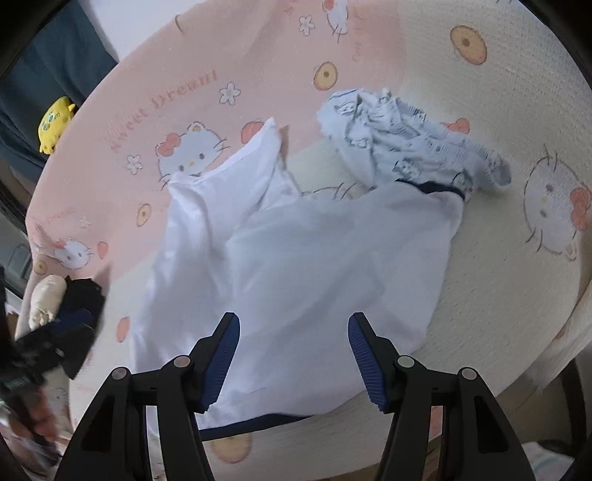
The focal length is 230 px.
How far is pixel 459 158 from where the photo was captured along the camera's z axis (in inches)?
7.62

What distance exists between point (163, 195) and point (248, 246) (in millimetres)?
389

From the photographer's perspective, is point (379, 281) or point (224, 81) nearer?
point (379, 281)

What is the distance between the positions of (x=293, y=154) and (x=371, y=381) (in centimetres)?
35.5

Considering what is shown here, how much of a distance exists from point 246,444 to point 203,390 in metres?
0.170

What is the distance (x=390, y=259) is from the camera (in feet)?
0.588

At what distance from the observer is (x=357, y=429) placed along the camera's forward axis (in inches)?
5.54

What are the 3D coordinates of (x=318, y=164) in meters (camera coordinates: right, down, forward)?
(0.034, -0.135, 0.315)

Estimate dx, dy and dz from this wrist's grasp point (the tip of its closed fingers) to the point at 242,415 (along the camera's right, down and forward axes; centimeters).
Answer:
(-4.4, 9.2, 1.7)

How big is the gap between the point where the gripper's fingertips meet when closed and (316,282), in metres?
0.068

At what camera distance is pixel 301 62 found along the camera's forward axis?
0.387 m

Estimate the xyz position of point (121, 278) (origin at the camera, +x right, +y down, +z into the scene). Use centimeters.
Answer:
(-40.3, 5.3, 41.1)

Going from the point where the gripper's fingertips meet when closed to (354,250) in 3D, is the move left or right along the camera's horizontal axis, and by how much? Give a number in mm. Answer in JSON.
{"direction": "right", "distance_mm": 49}

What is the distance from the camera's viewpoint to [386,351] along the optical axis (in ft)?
0.260

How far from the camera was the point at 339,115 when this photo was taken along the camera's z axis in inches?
11.55

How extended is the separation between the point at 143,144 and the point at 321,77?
458 mm

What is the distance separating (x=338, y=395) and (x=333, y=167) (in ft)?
0.906

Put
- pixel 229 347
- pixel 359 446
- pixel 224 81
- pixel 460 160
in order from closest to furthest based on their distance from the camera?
pixel 229 347
pixel 359 446
pixel 460 160
pixel 224 81

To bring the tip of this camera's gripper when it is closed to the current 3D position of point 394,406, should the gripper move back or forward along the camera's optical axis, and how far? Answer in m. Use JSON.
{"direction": "back", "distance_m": 0.070}

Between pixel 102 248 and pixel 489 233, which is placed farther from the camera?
pixel 102 248

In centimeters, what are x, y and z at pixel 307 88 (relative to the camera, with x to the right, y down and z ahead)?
(2.7, -38.6, 42.3)

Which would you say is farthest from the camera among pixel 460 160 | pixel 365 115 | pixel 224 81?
pixel 224 81

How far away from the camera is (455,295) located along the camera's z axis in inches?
6.27

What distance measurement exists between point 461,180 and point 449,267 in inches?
3.87

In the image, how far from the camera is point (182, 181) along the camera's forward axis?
41.9cm

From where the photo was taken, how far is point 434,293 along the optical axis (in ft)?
0.529

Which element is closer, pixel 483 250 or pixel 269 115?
pixel 483 250
